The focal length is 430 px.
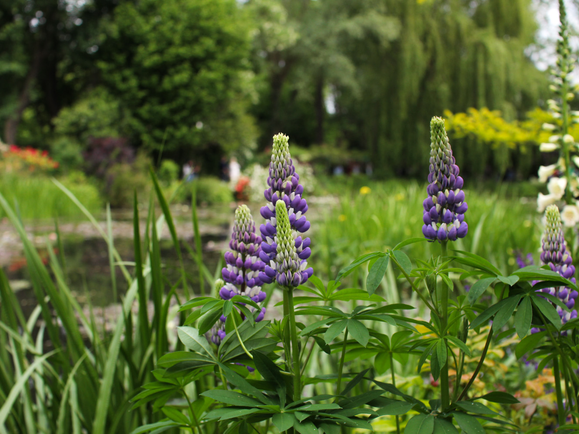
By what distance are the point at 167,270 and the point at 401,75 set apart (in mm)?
12696

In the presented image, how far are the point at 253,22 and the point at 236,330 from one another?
19.0 metres

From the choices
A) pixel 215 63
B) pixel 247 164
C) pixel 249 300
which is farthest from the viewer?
pixel 247 164

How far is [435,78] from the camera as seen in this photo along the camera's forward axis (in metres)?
14.7

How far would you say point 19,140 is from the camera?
1964cm

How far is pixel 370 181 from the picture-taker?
17.5m

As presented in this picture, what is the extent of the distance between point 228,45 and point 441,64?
27.1 feet

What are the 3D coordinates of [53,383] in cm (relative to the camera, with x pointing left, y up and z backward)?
(82, -58, -148)

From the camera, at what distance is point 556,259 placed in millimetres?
908

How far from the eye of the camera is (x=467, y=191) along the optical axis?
5920 mm

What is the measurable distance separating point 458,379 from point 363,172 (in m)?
23.3

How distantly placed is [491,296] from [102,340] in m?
1.77

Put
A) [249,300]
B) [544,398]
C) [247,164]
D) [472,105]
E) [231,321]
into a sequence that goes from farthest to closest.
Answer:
[247,164], [472,105], [544,398], [231,321], [249,300]

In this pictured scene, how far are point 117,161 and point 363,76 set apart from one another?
12.4m

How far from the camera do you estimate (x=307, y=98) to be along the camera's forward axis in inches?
910

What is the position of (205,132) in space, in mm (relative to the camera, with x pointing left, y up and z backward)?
(3382, 3387, -17081)

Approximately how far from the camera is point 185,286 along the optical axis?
138 centimetres

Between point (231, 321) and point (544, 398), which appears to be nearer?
point (231, 321)

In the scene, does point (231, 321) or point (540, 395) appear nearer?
point (231, 321)

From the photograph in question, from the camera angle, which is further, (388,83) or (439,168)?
(388,83)

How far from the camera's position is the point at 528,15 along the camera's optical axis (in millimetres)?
14453

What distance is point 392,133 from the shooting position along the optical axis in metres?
15.4

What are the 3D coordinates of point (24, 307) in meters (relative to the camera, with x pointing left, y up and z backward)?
(2.12, -0.72, -3.40)
